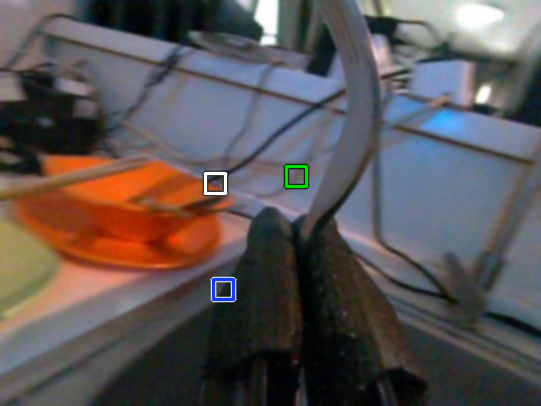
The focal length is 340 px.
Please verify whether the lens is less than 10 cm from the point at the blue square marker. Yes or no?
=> yes
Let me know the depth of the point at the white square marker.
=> about 55.3 cm
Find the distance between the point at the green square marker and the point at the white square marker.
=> about 13.8 cm
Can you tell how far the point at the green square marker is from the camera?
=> about 50.1 cm
